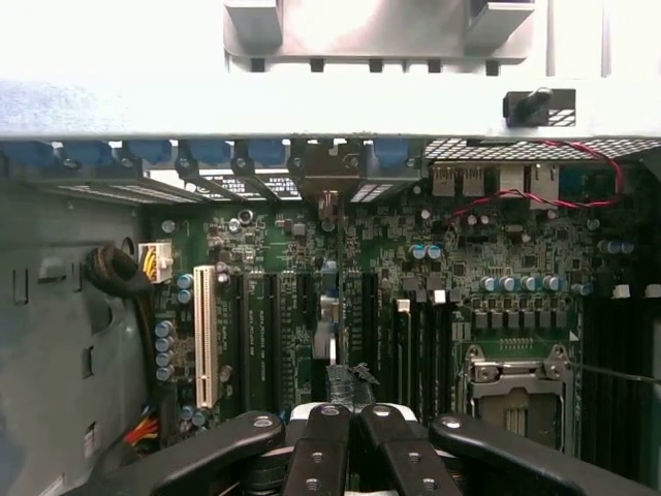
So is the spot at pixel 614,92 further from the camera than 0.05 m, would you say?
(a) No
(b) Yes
b
